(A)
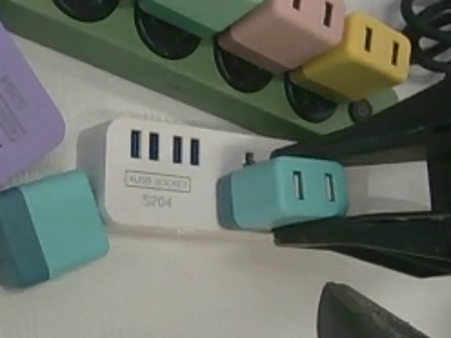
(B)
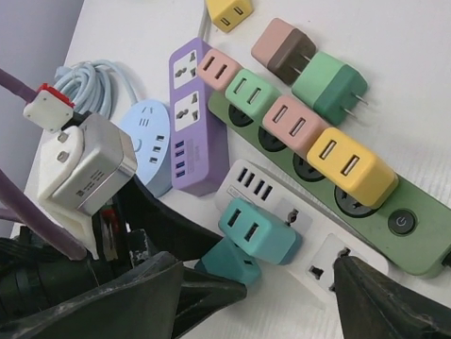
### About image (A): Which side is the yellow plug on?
right

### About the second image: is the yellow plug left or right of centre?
right

